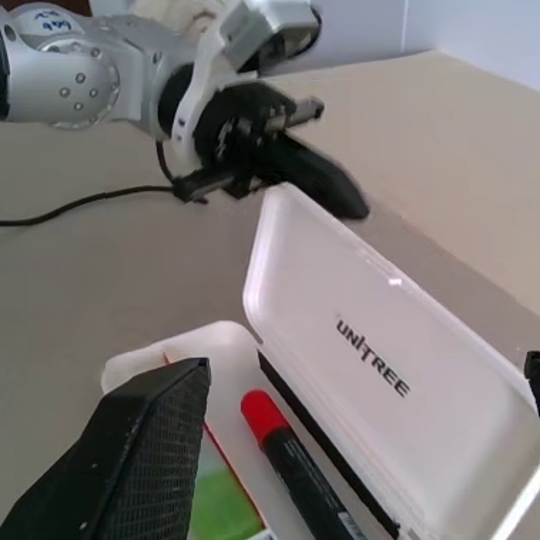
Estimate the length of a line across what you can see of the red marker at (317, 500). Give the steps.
Physical span ~ 1.7 cm
Edge pixels: (300, 512), (332, 491)
Apparent span = sqrt((332 - 300)**2 + (512 - 491)**2) = 38 px
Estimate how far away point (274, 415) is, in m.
0.290
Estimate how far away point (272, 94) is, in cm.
30.9
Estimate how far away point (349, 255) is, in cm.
25.2
